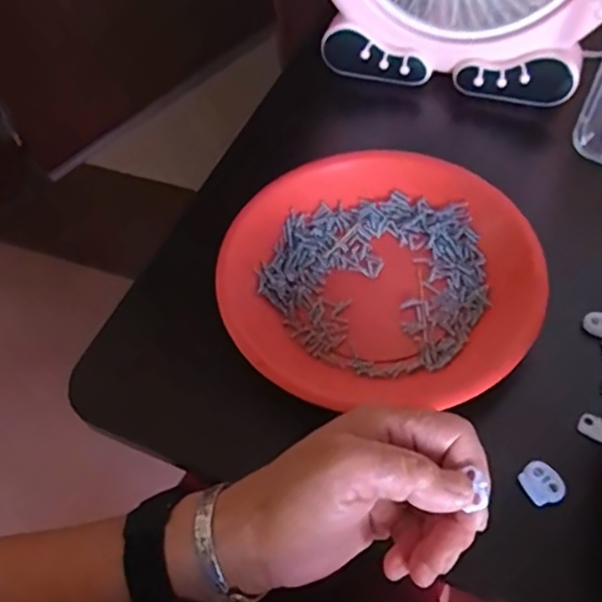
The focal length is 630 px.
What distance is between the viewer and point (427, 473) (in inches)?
10.29

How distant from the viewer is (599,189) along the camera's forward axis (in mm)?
475

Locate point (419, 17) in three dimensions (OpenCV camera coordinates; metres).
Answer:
(0.091, -0.218, 0.482)

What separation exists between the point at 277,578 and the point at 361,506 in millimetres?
59

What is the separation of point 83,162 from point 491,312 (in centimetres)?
141.5

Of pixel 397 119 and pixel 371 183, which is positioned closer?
pixel 371 183

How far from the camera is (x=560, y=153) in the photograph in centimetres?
49.9

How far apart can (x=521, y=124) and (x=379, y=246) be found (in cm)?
18.7

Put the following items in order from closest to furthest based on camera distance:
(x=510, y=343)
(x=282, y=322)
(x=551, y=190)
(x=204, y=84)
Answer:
(x=510, y=343), (x=282, y=322), (x=551, y=190), (x=204, y=84)

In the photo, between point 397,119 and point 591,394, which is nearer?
point 591,394

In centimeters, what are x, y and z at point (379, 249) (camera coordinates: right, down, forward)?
(5.3, -3.5, 42.2)

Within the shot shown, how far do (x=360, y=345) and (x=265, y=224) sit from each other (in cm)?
10.8

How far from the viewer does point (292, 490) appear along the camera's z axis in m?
0.264

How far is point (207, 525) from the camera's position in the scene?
0.921 ft

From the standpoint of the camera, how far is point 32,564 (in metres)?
0.301

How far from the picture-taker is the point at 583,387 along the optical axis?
36.5 cm

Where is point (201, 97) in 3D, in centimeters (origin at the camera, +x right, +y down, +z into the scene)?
(-28.2, -57.7, 177.9)

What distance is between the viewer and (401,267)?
0.412 m

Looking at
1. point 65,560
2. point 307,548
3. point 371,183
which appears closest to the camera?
point 307,548

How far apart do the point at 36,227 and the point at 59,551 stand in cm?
141.9

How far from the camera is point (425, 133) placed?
536 millimetres

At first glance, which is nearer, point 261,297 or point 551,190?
point 261,297

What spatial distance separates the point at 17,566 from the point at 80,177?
1.410 m
